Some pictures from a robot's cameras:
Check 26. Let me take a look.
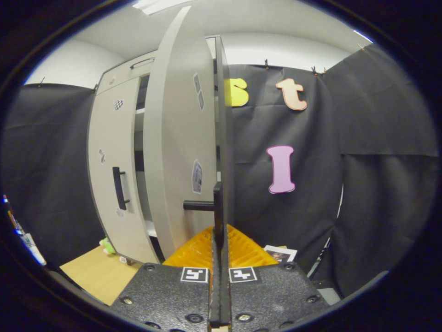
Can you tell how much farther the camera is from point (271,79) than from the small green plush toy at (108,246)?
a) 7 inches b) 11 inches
b
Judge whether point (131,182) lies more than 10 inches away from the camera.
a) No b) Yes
b
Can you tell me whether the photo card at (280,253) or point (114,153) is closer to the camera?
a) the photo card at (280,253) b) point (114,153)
b
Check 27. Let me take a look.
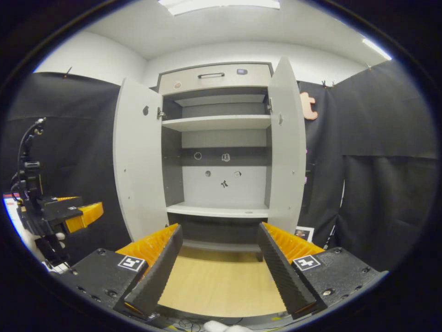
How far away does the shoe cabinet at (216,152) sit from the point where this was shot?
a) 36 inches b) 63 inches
a
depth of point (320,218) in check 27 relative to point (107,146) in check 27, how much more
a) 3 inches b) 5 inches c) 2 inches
b
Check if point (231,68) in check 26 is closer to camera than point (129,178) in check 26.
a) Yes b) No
b
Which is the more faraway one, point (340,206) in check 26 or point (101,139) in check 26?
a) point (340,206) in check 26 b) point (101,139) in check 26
a
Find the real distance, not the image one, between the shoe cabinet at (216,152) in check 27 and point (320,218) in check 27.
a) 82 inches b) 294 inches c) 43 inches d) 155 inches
c
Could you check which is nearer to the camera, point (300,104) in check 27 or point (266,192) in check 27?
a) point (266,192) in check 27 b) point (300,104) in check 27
b
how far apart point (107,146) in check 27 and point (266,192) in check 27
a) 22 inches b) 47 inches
b
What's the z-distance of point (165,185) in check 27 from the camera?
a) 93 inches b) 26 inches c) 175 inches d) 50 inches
b
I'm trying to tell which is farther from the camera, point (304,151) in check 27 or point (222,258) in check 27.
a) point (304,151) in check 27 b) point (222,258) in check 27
b
